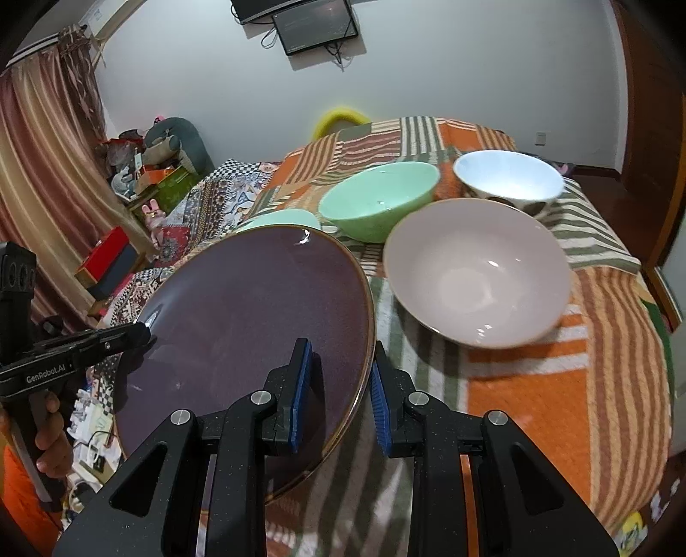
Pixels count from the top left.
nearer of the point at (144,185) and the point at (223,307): The point at (223,307).
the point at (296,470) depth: 3.3 inches.
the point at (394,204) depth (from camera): 12.5 inches.
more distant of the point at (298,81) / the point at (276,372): The point at (298,81).
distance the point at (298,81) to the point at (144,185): 41.3 inches.
